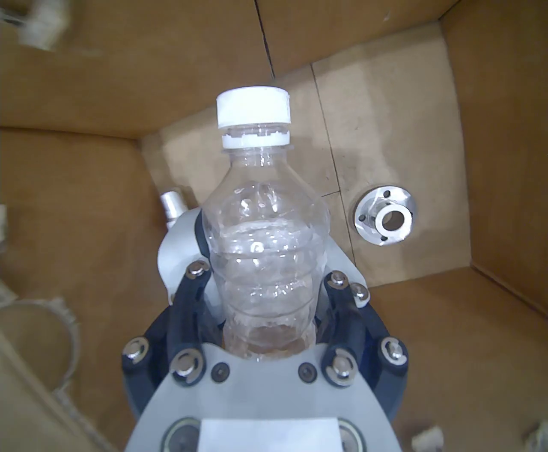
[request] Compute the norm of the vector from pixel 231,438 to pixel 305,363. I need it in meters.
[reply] 0.027 m
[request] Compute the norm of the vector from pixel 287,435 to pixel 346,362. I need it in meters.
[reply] 0.025 m
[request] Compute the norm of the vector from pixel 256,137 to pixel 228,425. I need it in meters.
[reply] 0.095 m
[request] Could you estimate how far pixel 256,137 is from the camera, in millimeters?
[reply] 84 mm
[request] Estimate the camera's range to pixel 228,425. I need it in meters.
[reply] 0.050 m
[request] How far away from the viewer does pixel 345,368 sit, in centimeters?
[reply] 5.7 cm
